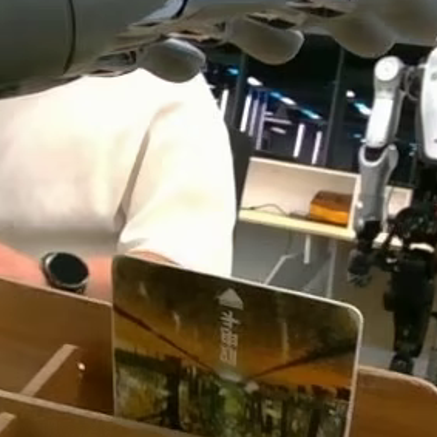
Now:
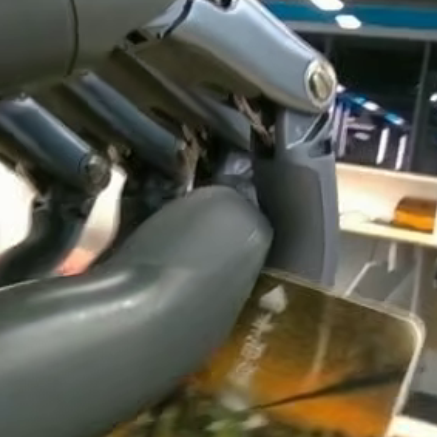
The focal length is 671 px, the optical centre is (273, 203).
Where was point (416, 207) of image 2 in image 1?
[330, 201]
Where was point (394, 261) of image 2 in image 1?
[309, 254]
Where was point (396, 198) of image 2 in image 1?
[311, 192]
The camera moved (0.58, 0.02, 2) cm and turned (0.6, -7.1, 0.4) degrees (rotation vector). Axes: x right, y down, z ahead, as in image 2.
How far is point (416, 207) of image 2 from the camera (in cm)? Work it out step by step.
Match in image 1: (330, 201)
Lens distortion: small
Corrected for the turn = (330, 201) rotated by (-0.6, 7.1, -0.4) degrees = (415, 207)
Shift in x = 415 - 416 = -1 px, too small to triangulate
Depth by eye ≈ 295.9 cm
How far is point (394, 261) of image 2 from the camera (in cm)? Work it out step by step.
Match in image 1: (309, 254)
Lens distortion: small
Corrected for the turn = (309, 254) rotated by (-0.6, 7.1, -0.4) degrees = (394, 261)
Shift in x = 394 - 394 = 0 px, too small to triangulate
Depth by eye ≈ 284.4 cm
